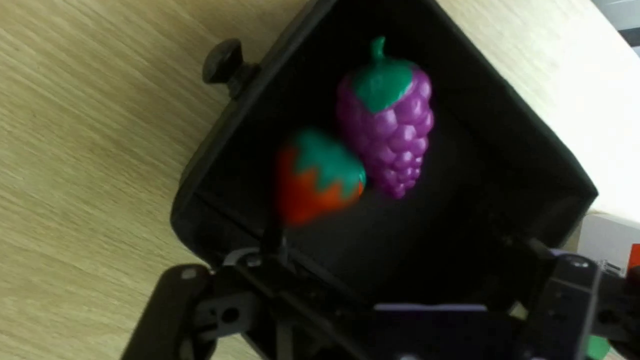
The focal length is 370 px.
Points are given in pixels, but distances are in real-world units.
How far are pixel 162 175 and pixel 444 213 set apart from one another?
0.173 metres

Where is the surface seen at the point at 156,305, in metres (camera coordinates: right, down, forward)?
(-0.042, 0.031, 0.093)

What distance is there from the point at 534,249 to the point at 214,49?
0.146 metres

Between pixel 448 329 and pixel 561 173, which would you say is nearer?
pixel 448 329

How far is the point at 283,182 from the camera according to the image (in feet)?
0.557

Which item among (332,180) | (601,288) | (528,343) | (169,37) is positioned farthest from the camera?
(169,37)

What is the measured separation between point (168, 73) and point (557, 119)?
0.244m

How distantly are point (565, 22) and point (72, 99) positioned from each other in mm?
289

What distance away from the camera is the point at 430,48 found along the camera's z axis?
17.0 cm

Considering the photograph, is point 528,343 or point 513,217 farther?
point 513,217

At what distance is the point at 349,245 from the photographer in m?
0.230

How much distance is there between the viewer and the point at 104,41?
0.179m

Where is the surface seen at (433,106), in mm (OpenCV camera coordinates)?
(68, -45, 221)

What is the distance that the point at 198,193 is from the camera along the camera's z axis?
0.652 ft

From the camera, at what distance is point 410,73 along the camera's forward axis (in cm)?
16.1

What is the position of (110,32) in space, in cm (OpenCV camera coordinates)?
(-10.2, -7.3, 17.8)

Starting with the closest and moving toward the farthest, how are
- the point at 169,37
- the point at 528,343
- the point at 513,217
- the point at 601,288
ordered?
1. the point at 528,343
2. the point at 601,288
3. the point at 169,37
4. the point at 513,217

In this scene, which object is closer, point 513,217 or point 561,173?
point 561,173

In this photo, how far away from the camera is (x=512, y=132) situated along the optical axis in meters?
0.186

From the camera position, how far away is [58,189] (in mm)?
188

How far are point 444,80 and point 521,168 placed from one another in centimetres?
7.5

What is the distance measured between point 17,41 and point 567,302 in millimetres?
237

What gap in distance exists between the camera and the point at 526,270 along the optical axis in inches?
5.12
